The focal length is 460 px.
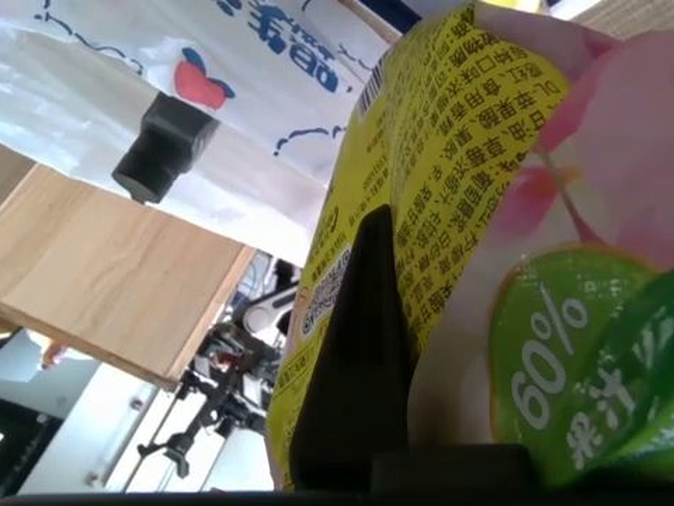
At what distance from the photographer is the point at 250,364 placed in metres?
1.599

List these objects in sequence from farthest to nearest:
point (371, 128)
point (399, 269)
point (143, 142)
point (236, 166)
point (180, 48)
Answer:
point (236, 166) > point (143, 142) > point (180, 48) > point (371, 128) > point (399, 269)

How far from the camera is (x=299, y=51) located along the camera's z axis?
0.239 metres

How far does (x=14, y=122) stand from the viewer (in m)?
0.303

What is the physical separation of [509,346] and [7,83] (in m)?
0.343

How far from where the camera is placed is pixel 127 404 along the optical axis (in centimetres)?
442.4

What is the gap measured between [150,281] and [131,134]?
0.410m

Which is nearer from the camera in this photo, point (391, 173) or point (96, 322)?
point (391, 173)

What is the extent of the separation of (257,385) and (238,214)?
132.3 cm

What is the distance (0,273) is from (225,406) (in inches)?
41.83

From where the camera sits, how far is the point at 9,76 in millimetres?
295

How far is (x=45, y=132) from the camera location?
31.4cm

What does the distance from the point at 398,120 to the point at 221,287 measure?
0.668 meters

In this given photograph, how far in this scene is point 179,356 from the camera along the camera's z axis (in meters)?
0.708

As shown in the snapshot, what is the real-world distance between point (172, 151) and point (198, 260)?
468mm

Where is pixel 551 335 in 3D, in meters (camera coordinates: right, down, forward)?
(0.030, 0.011, 0.062)

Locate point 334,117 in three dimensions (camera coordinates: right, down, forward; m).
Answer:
(-0.001, -0.072, 0.245)

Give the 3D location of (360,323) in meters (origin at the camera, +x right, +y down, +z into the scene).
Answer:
(0.005, 0.014, 0.088)

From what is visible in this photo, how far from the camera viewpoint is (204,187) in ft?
1.165

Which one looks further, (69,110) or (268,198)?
(268,198)

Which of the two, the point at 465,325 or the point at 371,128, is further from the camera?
the point at 371,128

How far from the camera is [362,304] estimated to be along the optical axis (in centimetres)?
9.1

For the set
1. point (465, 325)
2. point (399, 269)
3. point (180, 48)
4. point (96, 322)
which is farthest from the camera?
point (96, 322)
